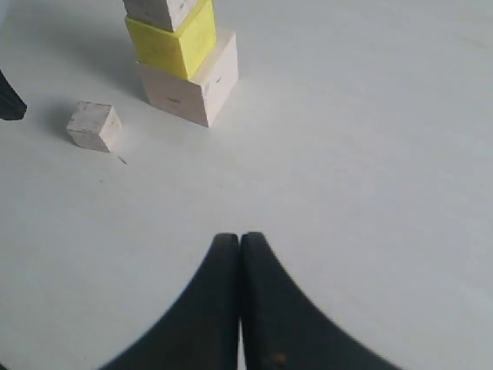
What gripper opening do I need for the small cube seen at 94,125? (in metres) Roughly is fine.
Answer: 0.05
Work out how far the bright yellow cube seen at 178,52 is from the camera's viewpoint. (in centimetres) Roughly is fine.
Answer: 40
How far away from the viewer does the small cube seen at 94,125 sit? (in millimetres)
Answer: 464
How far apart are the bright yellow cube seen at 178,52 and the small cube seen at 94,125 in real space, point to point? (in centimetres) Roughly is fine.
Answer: 13
